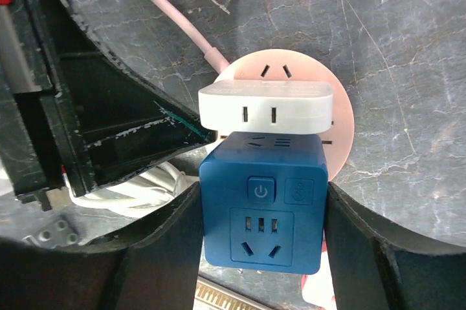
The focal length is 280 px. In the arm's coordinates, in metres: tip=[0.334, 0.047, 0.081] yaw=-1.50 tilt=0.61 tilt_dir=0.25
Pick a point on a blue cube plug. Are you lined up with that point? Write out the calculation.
Blue cube plug: at (262, 172)
Spot straight below the gripper: (264, 187)
Gap right in the image ≈ 0.001 m
Gap up in the image ≈ 0.016 m
Image right, in the arm's axes = (cos(yaw), sin(yaw)) = (cos(-1.50), sin(-1.50)) = (0.071, -0.997)
Image up, in the arm's axes = (-sin(yaw), cos(yaw)) = (0.997, 0.071)
Move = gap right × image right + gap up × image up = 0.001 × (0.071, -0.997) + 0.016 × (0.997, 0.071) = (0.016, 0.000) m
New position = tip + move = (0.334, 0.047) + (0.016, 0.000) = (0.350, 0.047) m
Length of the move = √(0.016² + 0.000²) = 0.016 m
Lined up (within 0.02 m)? 0.016 < 0.02, so yes
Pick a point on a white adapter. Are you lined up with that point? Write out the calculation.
White adapter: at (272, 106)
Spot straight below the gripper: (264, 187)
Gap right in the image ≈ 0.005 m
Gap up in the image ≈ 0.045 m
Image right, in the arm's axes = (cos(yaw), sin(yaw)) = (cos(-1.50), sin(-1.50)) = (0.071, -0.997)
Image up, in the arm's axes = (-sin(yaw), cos(yaw)) = (0.997, 0.071)
Move = gap right × image right + gap up × image up = 0.005 × (0.071, -0.997) + 0.045 × (0.997, 0.071) = (0.045, -0.002) m
New position = tip + move = (0.334, 0.047) + (0.045, -0.002) = (0.379, 0.045) m
Length of the move = √(0.045² + (-0.002)²) = 0.045 m
Lined up (within 0.02 m)? 0.045 ≥ 0.02, so no
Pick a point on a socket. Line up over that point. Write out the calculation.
Socket: at (270, 64)
Spot straight below the gripper: (264, 187)
Gap right in the image ≈ -0.002 m
Gap up in the image ≈ 0.064 m
Image right, in the arm's axes = (cos(yaw), sin(yaw)) = (cos(-1.50), sin(-1.50)) = (0.071, -0.997)
Image up, in the arm's axes = (-sin(yaw), cos(yaw)) = (0.997, 0.071)
Move = gap right × image right + gap up × image up = -0.002 × (0.071, -0.997) + 0.064 × (0.997, 0.071) = (0.064, 0.007) m
New position = tip + move = (0.334, 0.047) + (0.064, 0.007) = (0.398, 0.054) m
Length of the move = √(0.064² + 0.007²) = 0.064 m
Lined up to begin with (within 0.02 m)? 0.064 ≥ 0.02, so no
